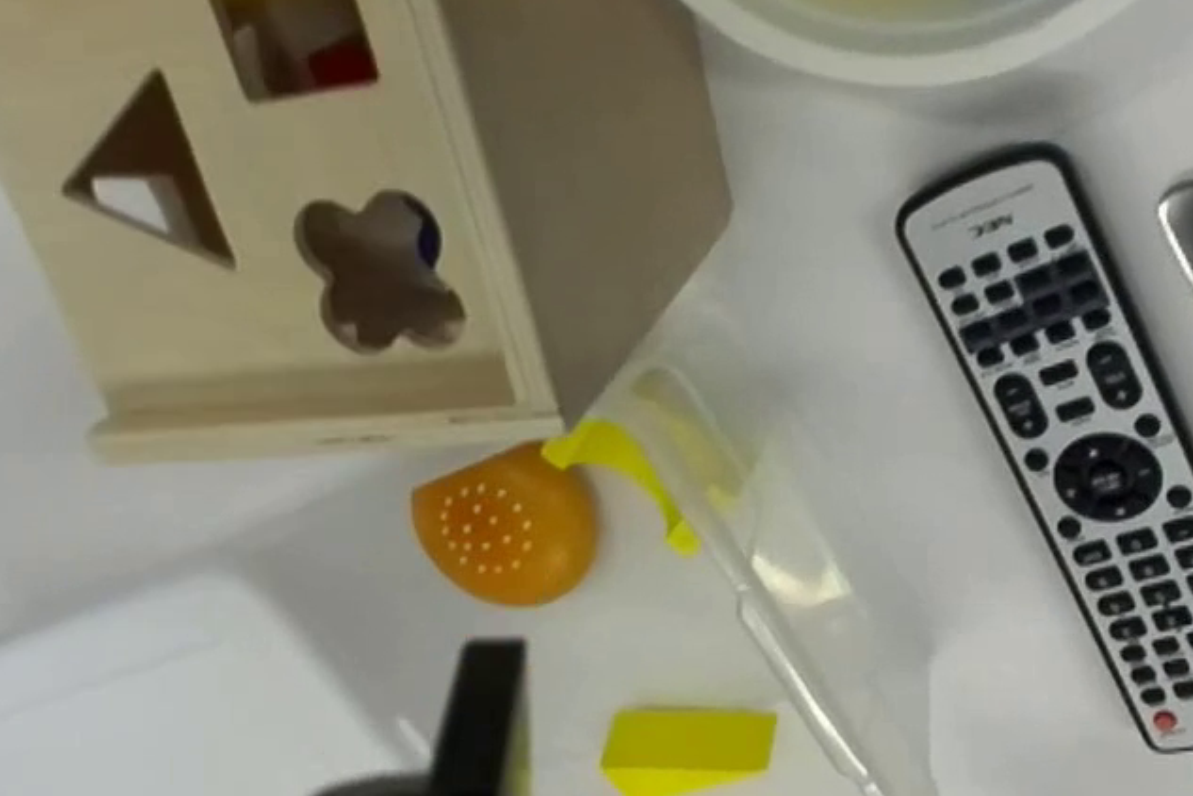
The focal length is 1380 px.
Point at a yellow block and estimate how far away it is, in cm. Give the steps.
Location: (690, 751)
Opposite edges: (602, 757), (771, 757)
Apparent size = 771 - 602 = 169 px
Real size ≈ 6.7 cm
Depth = focal length * real size / apparent size = 1380 * 6.7 / 169 = 54.7 cm
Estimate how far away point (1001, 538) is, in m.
0.458
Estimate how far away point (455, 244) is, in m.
0.304
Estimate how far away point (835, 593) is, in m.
0.491
